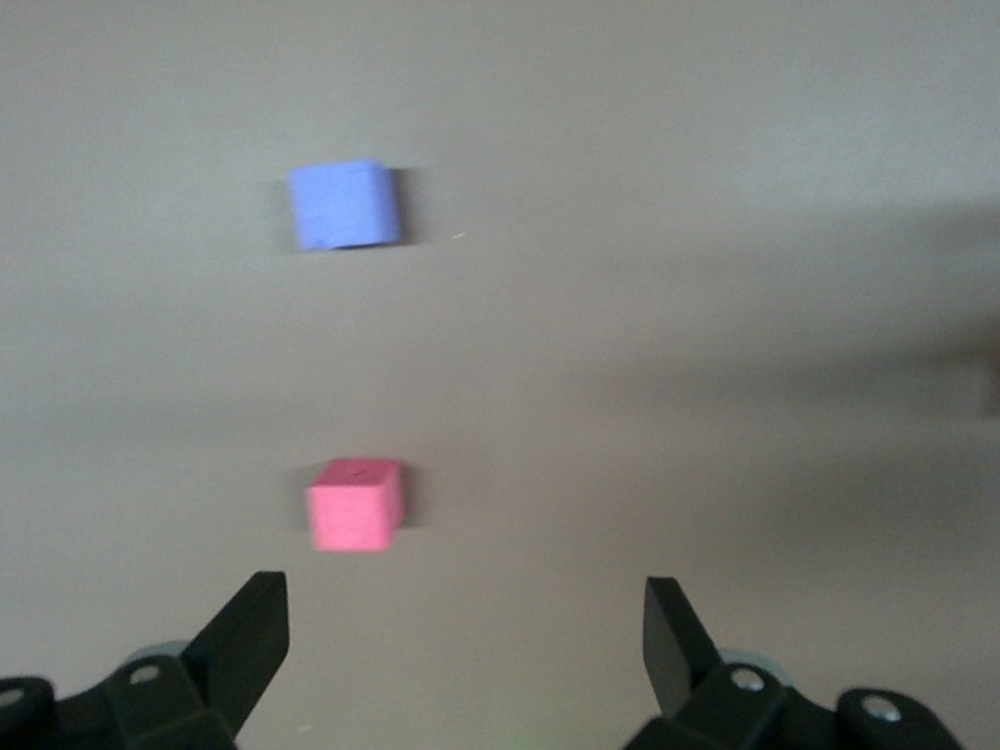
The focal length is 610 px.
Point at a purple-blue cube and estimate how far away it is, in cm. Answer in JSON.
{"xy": [346, 199], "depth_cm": 44.1}
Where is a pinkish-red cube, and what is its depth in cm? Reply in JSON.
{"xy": [355, 496], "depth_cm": 50.2}
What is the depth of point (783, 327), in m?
0.507
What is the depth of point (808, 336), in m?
0.508
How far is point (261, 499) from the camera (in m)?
0.572
